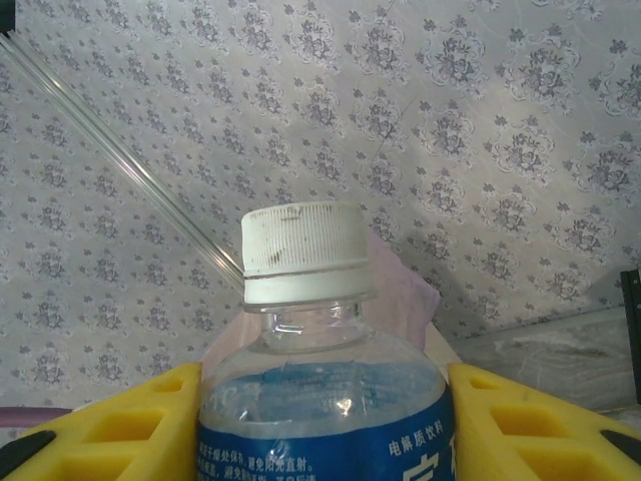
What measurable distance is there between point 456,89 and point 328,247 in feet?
1.378

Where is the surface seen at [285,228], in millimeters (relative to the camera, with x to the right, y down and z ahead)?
(-8, -3, 87)

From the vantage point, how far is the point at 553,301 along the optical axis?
0.541m

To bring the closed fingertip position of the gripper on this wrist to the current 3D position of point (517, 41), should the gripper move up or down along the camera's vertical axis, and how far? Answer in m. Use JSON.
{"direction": "up", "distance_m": 0.233}

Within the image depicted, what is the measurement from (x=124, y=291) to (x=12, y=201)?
0.789 ft

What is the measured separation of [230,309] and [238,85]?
1.508 feet

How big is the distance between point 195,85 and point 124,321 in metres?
0.431

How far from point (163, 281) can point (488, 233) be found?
599 mm

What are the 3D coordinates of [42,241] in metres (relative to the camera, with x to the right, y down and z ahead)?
(-0.487, 0.000, 0.676)

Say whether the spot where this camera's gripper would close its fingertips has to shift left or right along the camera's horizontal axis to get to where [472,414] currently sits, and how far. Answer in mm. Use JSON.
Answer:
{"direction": "right", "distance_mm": 28}

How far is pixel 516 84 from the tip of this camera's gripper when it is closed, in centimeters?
42.4

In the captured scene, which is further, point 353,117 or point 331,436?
point 353,117

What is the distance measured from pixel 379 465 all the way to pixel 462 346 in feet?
2.047

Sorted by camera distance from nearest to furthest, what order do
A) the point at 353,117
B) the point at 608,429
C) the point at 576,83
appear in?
the point at 608,429, the point at 576,83, the point at 353,117

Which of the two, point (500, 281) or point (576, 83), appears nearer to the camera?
point (576, 83)

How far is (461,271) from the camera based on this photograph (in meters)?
0.586

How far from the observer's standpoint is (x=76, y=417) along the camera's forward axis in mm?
70

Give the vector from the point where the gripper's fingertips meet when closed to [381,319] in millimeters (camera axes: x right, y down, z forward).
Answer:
(44, 24, 204)

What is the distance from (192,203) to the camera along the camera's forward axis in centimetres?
81.3

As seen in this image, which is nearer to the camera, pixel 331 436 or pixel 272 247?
pixel 331 436

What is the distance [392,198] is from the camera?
1.864 feet

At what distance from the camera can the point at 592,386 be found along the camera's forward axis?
42.4cm

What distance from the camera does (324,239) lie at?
86mm

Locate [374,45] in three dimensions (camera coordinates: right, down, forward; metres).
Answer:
(0.061, -0.227, 0.452)

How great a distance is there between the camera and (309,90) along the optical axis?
528mm

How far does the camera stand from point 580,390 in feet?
1.408

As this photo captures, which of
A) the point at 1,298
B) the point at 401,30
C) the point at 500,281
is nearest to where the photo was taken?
the point at 401,30
